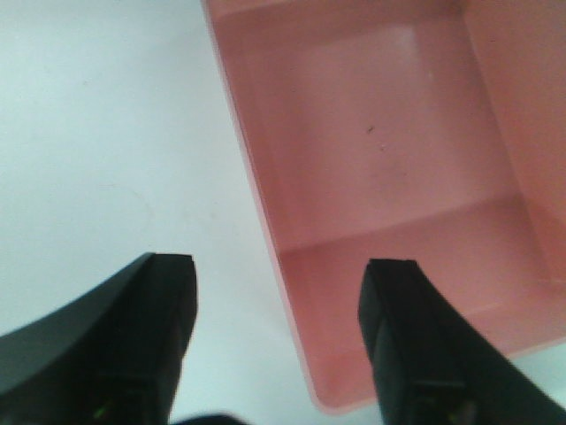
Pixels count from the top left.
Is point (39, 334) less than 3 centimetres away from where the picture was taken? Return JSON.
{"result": false}
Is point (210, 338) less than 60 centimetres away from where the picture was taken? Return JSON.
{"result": true}
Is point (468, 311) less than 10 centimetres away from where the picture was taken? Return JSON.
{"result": false}
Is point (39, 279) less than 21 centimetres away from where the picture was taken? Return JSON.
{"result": false}
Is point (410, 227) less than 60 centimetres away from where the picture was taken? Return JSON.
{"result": true}
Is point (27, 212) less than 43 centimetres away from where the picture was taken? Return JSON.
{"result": true}
